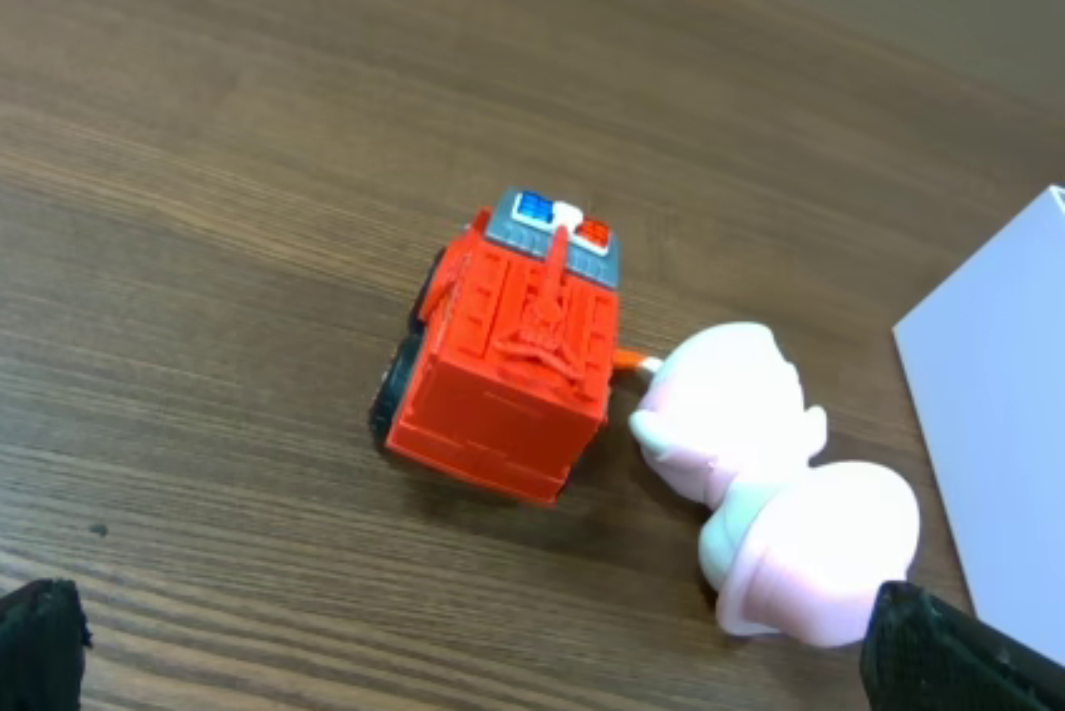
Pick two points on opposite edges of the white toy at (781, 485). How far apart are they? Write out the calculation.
Actual span ≈ 10.3 cm
Opposite edges: (710, 327), (851, 638)
Span in the image = √((851 - 710)² + (638 - 327)²) = 341 px
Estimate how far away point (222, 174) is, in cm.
30.9
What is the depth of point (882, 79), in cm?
56.2
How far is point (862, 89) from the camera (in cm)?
54.3
